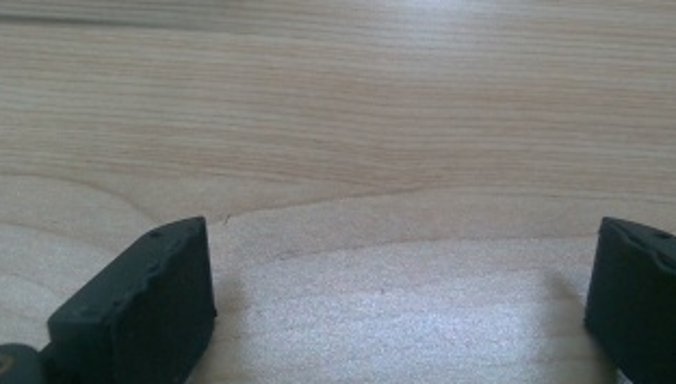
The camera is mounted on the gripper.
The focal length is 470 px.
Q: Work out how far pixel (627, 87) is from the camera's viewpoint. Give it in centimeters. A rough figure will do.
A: 13 centimetres.
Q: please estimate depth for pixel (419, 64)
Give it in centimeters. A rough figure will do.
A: 14 centimetres.
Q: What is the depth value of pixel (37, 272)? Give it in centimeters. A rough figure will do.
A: 11 centimetres.
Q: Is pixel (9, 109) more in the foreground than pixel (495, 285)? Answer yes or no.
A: No.
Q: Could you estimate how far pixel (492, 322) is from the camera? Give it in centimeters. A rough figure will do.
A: 10 centimetres.
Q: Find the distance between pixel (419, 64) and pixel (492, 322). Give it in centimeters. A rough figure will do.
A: 8 centimetres.
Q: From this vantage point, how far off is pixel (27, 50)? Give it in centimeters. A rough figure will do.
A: 15 centimetres.
